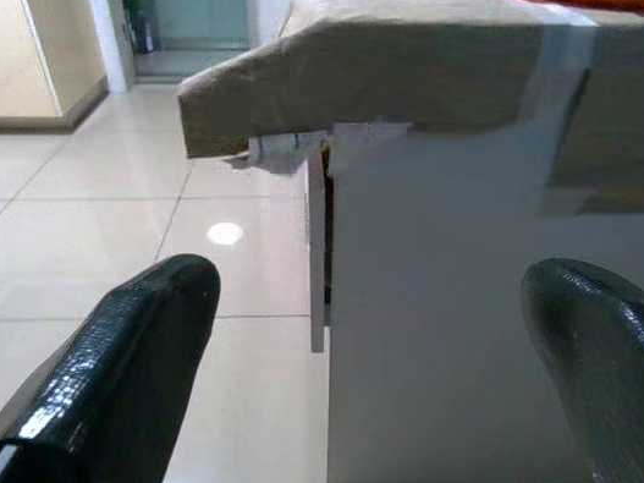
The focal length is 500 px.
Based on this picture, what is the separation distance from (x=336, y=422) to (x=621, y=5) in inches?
25.28

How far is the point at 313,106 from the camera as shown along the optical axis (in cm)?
42.4

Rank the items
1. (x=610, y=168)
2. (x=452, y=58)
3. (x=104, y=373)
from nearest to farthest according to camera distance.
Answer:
(x=104, y=373) < (x=452, y=58) < (x=610, y=168)

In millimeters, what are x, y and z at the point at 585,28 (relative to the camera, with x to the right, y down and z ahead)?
(222, -179, 404)

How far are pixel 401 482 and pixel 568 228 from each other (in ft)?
1.949

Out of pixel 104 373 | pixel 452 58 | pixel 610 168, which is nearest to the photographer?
pixel 104 373

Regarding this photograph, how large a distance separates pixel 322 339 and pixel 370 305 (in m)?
0.096

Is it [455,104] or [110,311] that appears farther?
[455,104]

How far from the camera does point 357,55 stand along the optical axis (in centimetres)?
40.3

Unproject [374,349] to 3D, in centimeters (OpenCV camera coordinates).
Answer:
(7.0, 14.3, 66.0)

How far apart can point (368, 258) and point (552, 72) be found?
0.264 m

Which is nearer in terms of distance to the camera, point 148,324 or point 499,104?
point 148,324

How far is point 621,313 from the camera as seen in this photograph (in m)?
0.073

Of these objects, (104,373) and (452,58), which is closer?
(104,373)

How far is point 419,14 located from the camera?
16.15 inches

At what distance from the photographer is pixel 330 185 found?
0.507 meters

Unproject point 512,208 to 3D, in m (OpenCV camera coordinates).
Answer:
(0.203, -0.035, 0.521)

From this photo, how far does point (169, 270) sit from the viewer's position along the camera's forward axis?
0.087 metres

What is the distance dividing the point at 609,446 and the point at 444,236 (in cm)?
47.9

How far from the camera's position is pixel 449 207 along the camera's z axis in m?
0.518

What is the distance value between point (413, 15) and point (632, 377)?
40.1 cm

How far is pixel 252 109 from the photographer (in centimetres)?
41.6

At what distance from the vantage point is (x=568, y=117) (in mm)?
457
